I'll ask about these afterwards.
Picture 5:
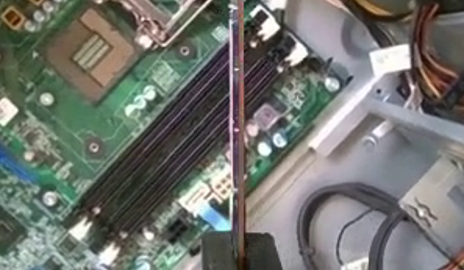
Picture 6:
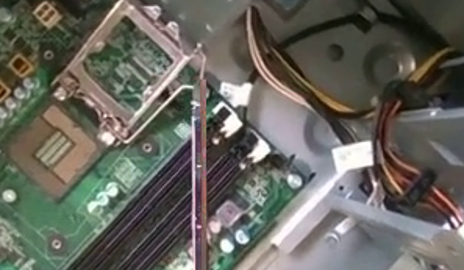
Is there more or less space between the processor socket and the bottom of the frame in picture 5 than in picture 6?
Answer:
more
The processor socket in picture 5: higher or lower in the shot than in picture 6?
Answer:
higher
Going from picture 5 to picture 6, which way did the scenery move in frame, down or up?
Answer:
down
